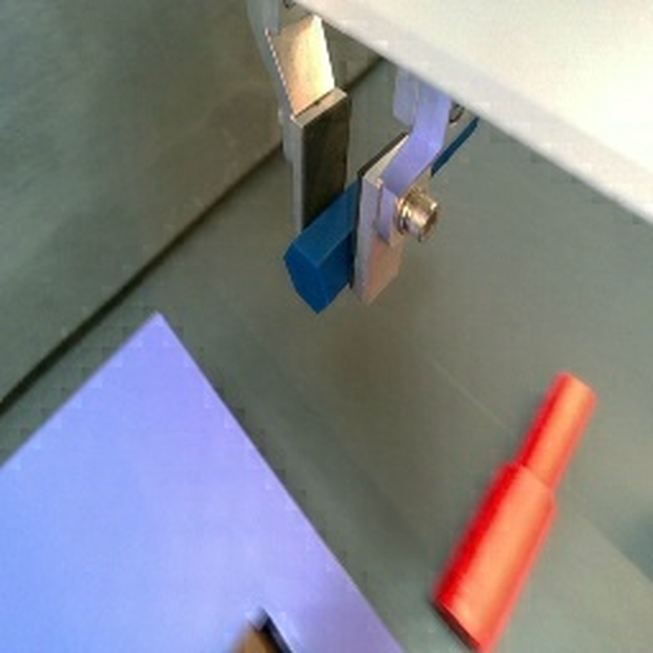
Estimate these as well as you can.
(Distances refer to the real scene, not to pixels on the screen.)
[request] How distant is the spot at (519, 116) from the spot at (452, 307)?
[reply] approx. 16.6 centimetres
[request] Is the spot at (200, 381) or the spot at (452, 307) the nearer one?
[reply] the spot at (200, 381)
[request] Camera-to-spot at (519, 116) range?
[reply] approx. 6.4 centimetres
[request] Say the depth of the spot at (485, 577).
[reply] approx. 14.9 centimetres
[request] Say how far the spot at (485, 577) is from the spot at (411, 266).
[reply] approx. 13.3 centimetres
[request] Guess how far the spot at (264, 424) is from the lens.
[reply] approx. 20.5 centimetres
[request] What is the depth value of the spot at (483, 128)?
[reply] approx. 28.2 centimetres
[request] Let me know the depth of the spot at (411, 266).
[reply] approx. 23.8 centimetres
